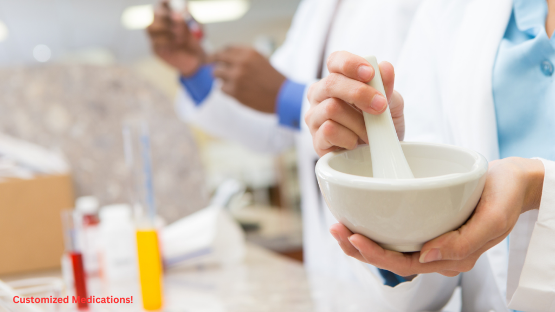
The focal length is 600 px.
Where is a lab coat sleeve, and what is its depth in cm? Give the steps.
Location: (234, 121)
Opposite edges: (177, 99), (292, 143)
Size in the image = √((292 - 177)² + (143 - 99)²) = 123 px
Real size ≈ 21.3 cm
Depth = focal length × real size / size in the image = 600 × 21.3 / 123 = 103.9 cm
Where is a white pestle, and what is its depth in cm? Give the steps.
Location: (384, 138)
Opposite edges: (368, 56), (392, 178)
Size in the image = √((392 - 368)² + (178 - 56)²) = 124 px
Real size ≈ 9.8 cm
Depth = focal length × real size / size in the image = 600 × 9.8 / 124 = 47.4 cm
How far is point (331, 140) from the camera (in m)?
0.48
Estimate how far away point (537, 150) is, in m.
0.54
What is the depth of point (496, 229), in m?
0.43
